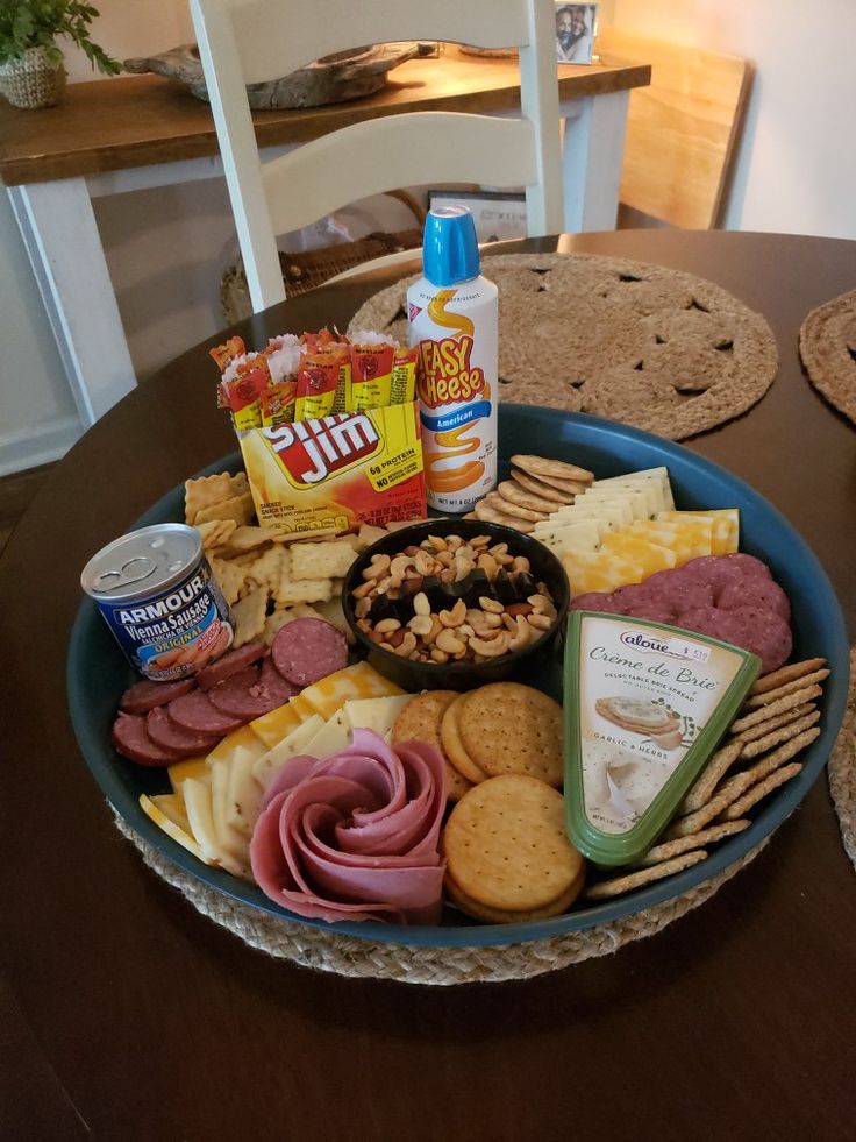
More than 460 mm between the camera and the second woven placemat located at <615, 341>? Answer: yes
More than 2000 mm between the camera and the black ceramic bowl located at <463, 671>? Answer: no
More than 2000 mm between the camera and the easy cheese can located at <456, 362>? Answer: no
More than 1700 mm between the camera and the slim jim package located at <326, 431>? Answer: no
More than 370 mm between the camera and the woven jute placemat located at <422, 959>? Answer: yes
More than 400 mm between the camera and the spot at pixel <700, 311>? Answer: yes
